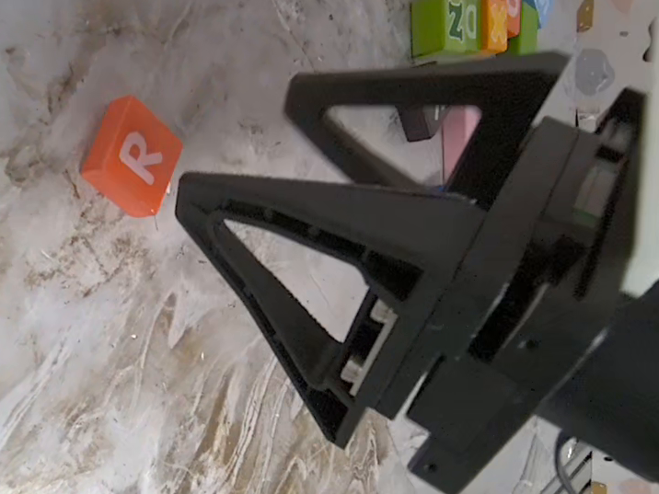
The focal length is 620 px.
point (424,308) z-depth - 14.2 centimetres
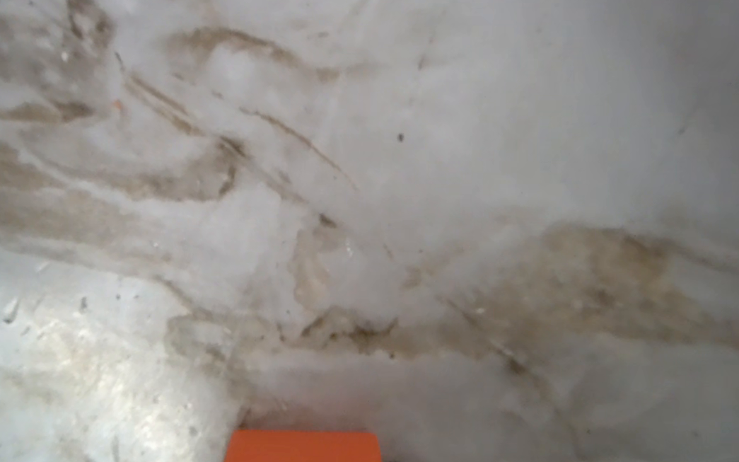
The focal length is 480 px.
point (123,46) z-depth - 8.7 centimetres
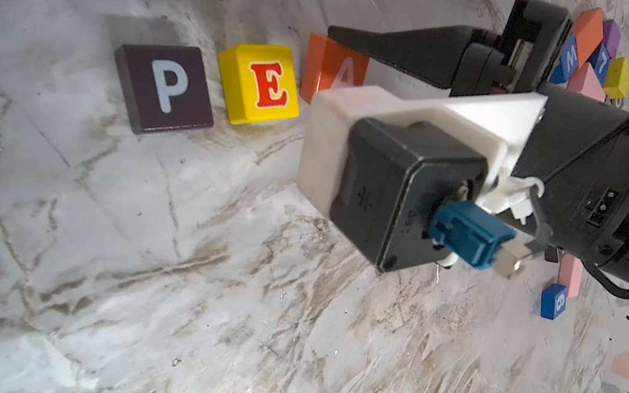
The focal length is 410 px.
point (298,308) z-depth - 23.7 centimetres
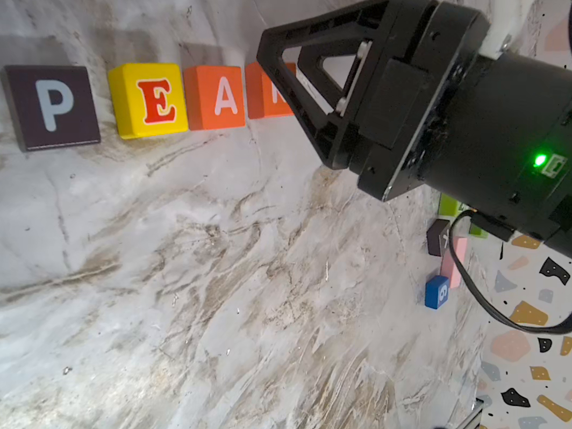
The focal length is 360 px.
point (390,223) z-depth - 37.2 centimetres
